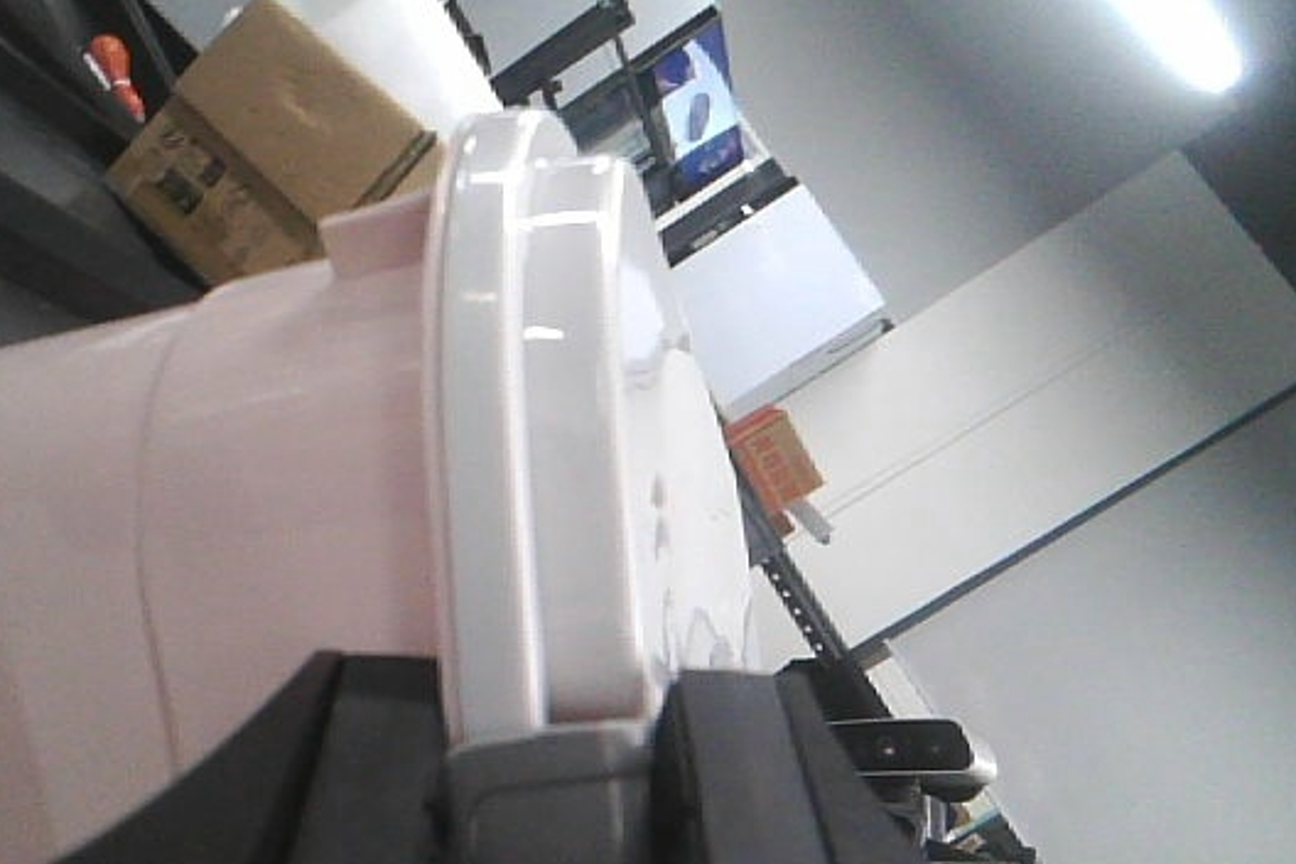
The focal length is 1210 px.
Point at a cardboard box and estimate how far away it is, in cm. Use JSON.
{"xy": [271, 141], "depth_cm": 111.5}
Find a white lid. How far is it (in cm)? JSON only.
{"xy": [592, 560], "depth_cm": 10.6}
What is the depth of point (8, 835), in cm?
15.1
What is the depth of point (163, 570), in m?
0.14
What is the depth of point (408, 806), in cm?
9.0
